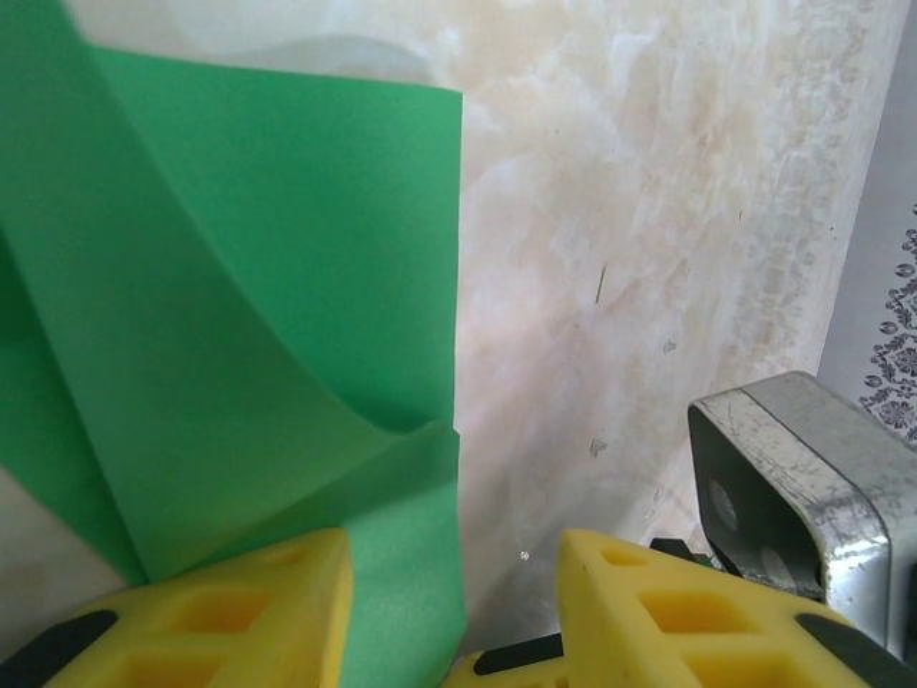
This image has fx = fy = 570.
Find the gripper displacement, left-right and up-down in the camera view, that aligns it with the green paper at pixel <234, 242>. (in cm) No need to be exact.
3 left, then 5 up
